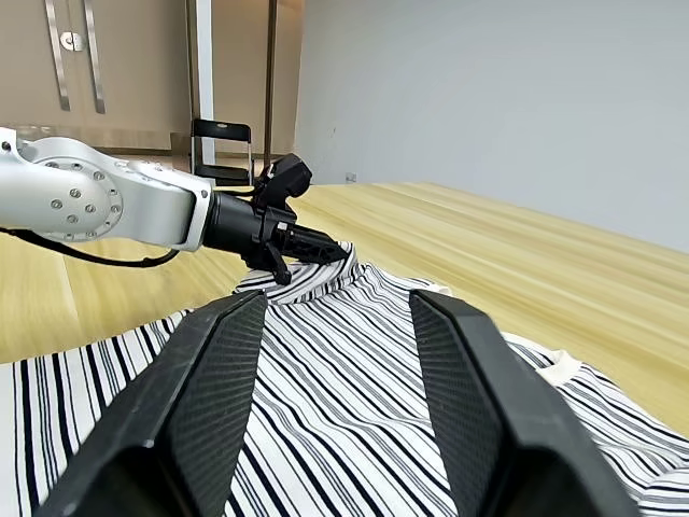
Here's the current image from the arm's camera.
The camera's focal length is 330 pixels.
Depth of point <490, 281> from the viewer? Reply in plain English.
About 17.6 inches from the camera.

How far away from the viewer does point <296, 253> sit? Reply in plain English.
Its depth is about 12.2 inches.

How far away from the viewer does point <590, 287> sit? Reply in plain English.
Roughly 18.6 inches from the viewpoint.

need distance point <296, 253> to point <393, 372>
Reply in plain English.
~5.5 inches

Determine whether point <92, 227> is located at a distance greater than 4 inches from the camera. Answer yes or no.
Yes.

